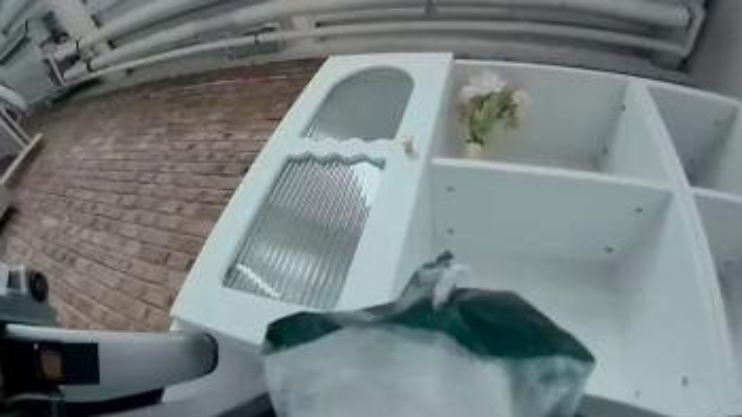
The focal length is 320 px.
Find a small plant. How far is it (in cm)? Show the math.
Location: (492, 104)
Opposite edges: (462, 124), (515, 89)
Size in pixels = √((515 − 462)² + (124 − 89)²) = 64 px
True size ≈ 13.9 cm
Depth = focal length × true size ÷ size in pixels = 320 × 13.9 ÷ 64 = 69.5 cm
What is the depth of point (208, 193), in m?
1.053
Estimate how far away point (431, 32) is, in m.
1.338
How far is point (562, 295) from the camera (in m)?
0.613
